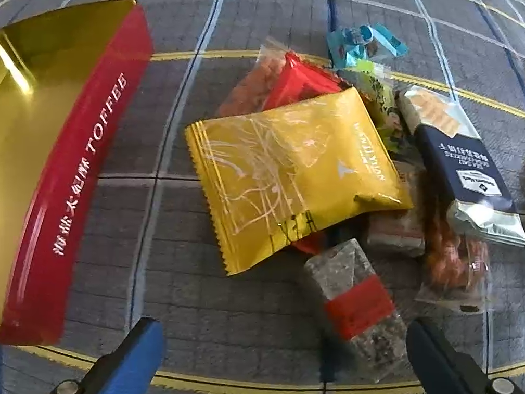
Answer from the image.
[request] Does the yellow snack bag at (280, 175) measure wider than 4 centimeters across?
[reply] yes
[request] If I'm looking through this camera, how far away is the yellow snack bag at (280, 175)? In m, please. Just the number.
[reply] 0.14
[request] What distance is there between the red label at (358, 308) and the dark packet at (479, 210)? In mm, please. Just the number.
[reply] 79
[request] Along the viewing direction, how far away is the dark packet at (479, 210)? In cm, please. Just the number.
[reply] 14
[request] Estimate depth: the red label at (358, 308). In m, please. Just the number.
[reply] 0.13
